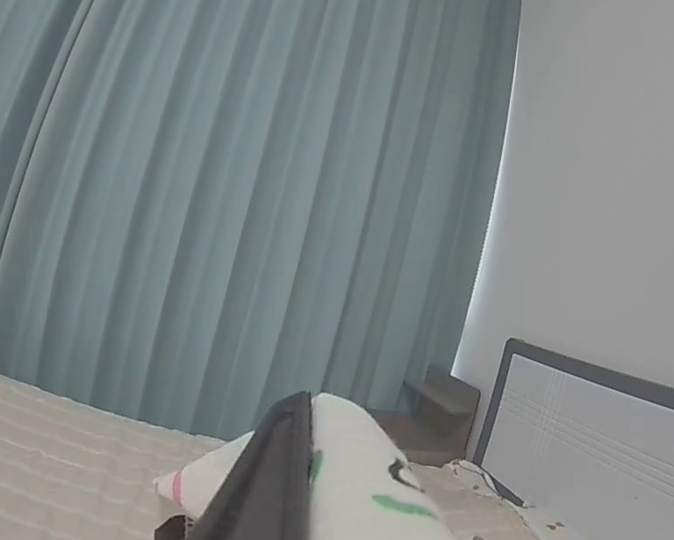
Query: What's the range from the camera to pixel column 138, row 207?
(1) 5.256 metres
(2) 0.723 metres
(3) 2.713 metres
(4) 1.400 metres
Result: 4
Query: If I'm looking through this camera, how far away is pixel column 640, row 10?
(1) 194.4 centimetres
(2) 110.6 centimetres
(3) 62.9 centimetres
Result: 2
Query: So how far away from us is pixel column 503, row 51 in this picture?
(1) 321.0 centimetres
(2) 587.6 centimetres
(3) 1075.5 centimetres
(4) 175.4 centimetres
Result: 4
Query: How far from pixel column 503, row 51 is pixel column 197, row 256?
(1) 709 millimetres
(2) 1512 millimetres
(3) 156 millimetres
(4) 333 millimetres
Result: 2
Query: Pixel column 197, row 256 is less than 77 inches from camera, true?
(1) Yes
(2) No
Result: 1
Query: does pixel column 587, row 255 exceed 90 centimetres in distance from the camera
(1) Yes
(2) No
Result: 1
